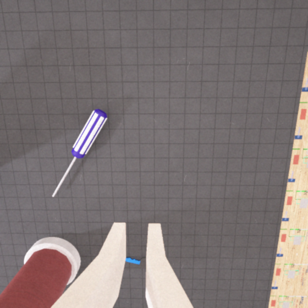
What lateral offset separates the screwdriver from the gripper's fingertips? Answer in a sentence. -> Relative to the jaws, the side-to-side position of the screwdriver is 88 millimeters left.
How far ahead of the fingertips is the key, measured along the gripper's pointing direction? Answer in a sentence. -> In the gripper's forward direction, the gap from the tips to the key measures 224 millimeters.
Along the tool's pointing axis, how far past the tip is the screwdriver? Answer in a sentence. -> The along-axis distance from the fingertips to the screwdriver works out to 202 millimeters.
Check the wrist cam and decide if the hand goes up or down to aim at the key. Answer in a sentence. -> In the wrist camera frame, the gripper points at the key by going down.
